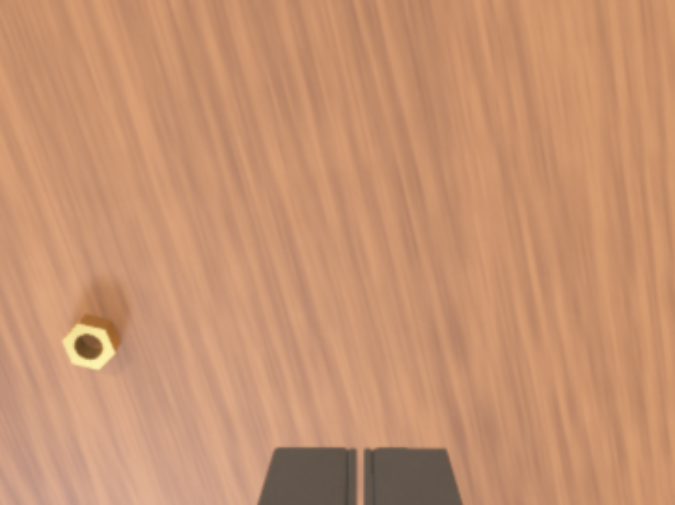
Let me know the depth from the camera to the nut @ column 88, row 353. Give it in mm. 260 millimetres
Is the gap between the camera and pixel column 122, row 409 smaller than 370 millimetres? yes
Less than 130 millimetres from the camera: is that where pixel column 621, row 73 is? no
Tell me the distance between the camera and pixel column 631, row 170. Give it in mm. 234 millimetres
